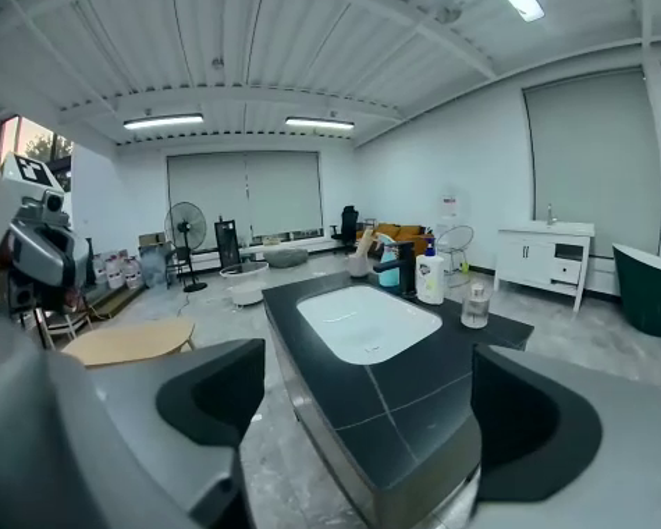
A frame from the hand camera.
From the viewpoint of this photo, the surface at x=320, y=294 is 0.80 m away.
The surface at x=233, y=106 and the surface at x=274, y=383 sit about 3.93 m from each other.
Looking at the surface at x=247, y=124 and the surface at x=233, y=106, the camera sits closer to the surface at x=233, y=106.
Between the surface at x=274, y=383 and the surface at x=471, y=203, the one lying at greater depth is the surface at x=471, y=203.
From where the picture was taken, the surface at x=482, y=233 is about 2.56 m away.
